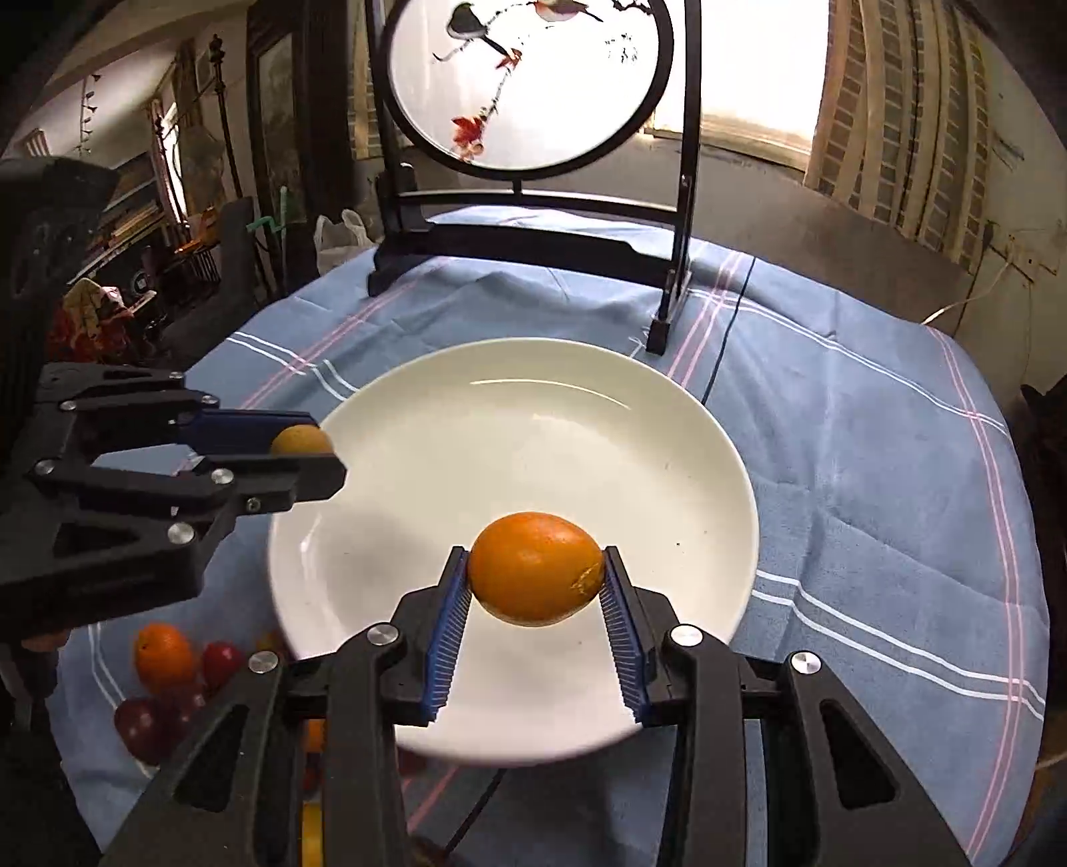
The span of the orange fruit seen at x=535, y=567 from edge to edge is 0.038 m.
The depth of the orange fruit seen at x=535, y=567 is 0.104 m.
